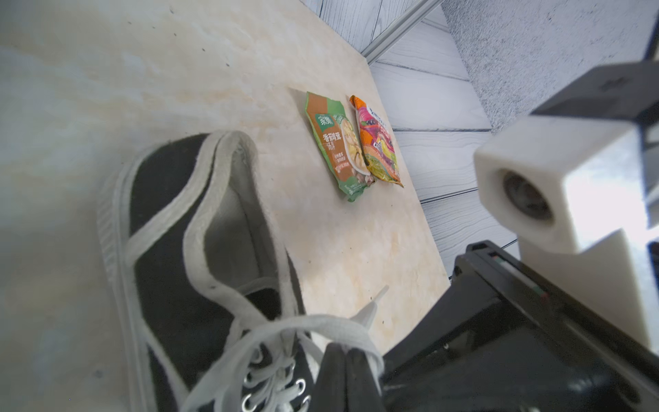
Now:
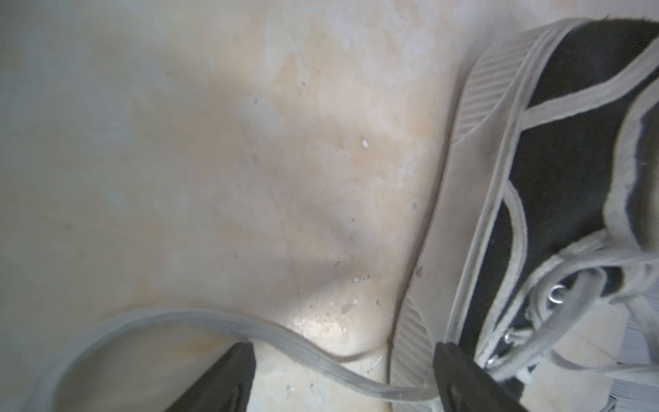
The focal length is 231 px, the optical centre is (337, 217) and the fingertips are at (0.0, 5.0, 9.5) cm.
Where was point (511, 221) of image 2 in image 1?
[158, 359]
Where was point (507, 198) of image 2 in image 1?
[148, 338]
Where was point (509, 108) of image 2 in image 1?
[119, 248]
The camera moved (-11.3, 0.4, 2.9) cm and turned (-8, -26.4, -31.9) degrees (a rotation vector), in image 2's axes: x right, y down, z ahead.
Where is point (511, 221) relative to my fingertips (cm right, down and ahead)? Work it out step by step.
Match in image 1: (158, 359)
Lens distortion: small
With the camera's turn undone = (158, 359) rotated by (8, 26.4, 31.9) degrees = (265, 234)
Parallax in x = 265 - 511 = -246 px
Pixels from centre = 265 - 337 = -72 px
Depth = (focal length × move right - pixels from centre × move ahead) / parallax = (231 × (-11.3) - (-72) × 2.9) / (-246) = (-2610.3 - (-208.8)) / (-246) = -2401.5 / (-246) = 9.8 cm
Right of the camera = (x - centre x) × depth / focal length = (511 - 337) × 9.8 / 231 = 7.4 cm
Down from the camera = (y - centre y) × depth / focal length = (221 - 217) × 9.8 / 231 = 0.2 cm
From the fingertips = (right, down, depth) - fingertips = (7.4, 0.2, 9.8) - (0.0, 5.0, 9.5) = (7.4, -4.8, 0.3) cm
If I closed now, would that point be between the fingertips? no
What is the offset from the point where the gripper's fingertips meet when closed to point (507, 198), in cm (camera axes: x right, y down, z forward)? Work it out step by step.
Match in image 1: (148, 338)
Lens distortion: small
With the camera's turn undone = (148, 338) rotated by (8, 26.4, 31.9) degrees = (267, 216)
Parallax in x = 267 - 507 = -240 px
Pixels from centre = 267 - 337 = -70 px
Depth = (focal length × move right - pixels from centre × move ahead) / parallax = (231 × (-11.3) - (-70) × 2.9) / (-240) = (-2610.3 - (-203)) / (-240) = -2407.3 / (-240) = 10.0 cm
Right of the camera = (x - centre x) × depth / focal length = (507 - 337) × 10.0 / 231 = 7.4 cm
Down from the camera = (y - centre y) × depth / focal length = (198 - 217) × 10.0 / 231 = -0.8 cm
From the fingertips = (right, down, depth) - fingertips = (7.4, -0.8, 10.0) - (0.0, 5.0, 9.5) = (7.4, -5.8, 0.5) cm
If I closed now, would that point be between the fingertips? no
